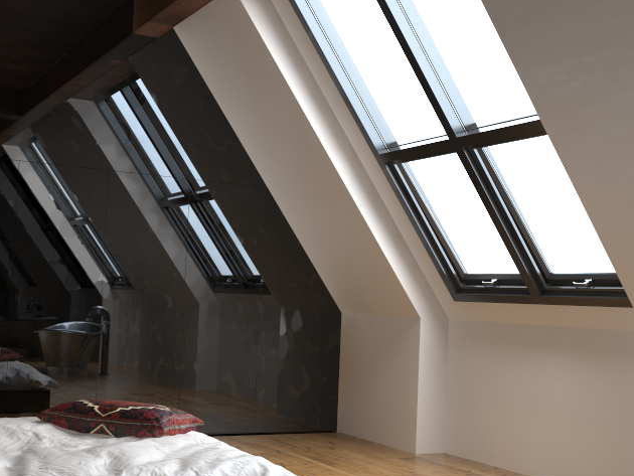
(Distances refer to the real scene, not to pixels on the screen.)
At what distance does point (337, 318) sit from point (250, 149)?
1625mm

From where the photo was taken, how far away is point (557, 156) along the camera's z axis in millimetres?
5098

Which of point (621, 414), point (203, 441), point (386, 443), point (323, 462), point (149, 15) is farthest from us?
point (386, 443)

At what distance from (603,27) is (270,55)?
2.65 meters

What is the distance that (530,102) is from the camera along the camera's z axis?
500cm

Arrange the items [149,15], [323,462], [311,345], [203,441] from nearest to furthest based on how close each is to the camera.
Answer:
[203,441] < [323,462] < [149,15] < [311,345]

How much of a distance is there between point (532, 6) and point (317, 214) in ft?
9.85

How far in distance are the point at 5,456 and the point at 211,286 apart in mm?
3431

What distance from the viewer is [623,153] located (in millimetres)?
4357

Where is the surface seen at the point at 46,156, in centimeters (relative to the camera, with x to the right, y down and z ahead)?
(-196, -59, 638)

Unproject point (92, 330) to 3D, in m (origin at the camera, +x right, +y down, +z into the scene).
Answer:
(-1.66, 0.69, 6.50)

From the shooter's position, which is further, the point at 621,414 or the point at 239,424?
the point at 239,424

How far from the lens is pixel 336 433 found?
7.44 meters

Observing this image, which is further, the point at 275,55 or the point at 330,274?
the point at 330,274

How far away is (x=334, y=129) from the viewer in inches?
250

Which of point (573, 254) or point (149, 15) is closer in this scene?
point (573, 254)

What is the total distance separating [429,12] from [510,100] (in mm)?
684

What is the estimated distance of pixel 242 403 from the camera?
7.10 metres

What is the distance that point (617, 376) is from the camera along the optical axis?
5428 mm

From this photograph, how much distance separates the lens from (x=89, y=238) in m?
6.52

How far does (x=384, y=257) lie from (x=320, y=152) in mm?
899

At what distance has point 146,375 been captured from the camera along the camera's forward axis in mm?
6701

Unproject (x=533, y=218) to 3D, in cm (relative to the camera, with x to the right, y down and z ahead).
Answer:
(132, -12, 556)
